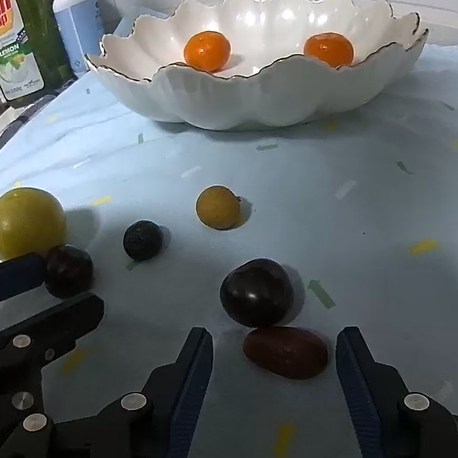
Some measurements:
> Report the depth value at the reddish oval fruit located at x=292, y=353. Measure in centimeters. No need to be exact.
12 cm
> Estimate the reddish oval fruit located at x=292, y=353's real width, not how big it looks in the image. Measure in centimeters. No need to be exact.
2 cm
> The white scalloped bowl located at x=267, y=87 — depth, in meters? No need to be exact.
0.17 m
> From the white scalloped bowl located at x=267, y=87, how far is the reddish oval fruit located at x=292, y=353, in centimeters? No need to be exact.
13 cm
